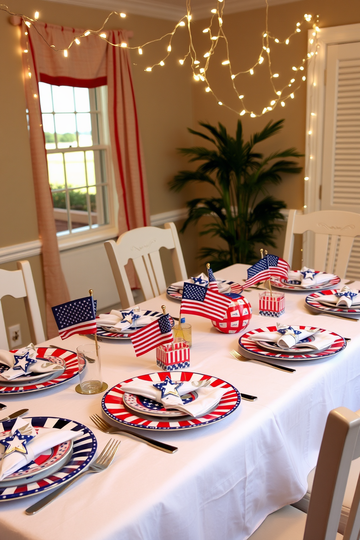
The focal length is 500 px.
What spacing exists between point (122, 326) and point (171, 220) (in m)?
2.95

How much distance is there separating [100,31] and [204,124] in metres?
1.05

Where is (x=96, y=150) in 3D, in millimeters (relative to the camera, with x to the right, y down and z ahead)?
(-682, -973, 4082)

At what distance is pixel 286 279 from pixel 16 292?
116cm

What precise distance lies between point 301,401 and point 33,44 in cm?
287

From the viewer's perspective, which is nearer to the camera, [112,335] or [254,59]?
[112,335]

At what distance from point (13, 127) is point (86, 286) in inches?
51.5

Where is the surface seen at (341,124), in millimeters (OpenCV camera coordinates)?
(1246, -1126, 3865)

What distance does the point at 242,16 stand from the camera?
4141 mm

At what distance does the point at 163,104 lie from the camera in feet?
14.4

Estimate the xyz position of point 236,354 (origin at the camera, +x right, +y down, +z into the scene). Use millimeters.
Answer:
(179, 270, 1600)

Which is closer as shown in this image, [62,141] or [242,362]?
[242,362]

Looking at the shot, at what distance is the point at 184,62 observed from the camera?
15.1 ft

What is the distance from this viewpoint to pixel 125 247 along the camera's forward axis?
7.86ft

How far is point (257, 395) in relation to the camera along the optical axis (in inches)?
52.2

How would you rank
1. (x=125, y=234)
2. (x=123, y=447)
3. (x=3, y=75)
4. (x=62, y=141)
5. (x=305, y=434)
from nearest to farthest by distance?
(x=123, y=447) < (x=305, y=434) < (x=125, y=234) < (x=3, y=75) < (x=62, y=141)

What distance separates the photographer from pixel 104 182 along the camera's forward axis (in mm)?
4141

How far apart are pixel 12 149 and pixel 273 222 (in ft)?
7.29

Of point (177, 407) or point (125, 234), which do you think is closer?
point (177, 407)

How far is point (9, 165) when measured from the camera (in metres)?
3.26

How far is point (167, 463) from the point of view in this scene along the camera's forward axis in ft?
3.44

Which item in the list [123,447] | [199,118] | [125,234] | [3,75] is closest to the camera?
[123,447]

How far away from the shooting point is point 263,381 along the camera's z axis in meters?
1.41
